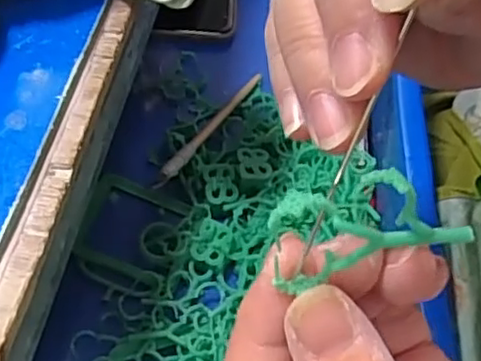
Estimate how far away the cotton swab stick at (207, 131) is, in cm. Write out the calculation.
Endpoints: (155, 185), (261, 78)
Actual size ≈ 8.5 cm
Apparent size = √((261 − 155)² + (185 − 78)²) = 151 px
Focal length ≈ 650 px
Depth = focal length × actual size ÷ apparent size = 650 × 8.5 ÷ 151 = 36.6 cm
